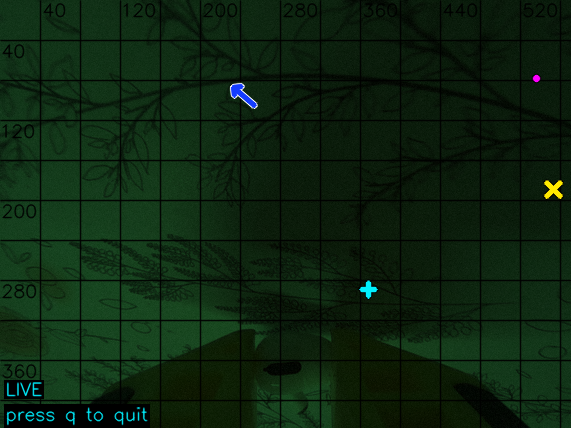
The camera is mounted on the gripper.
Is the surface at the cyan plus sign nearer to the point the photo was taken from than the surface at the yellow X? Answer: no
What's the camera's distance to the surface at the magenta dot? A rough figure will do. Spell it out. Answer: two inches
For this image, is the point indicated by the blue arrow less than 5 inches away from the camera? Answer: yes
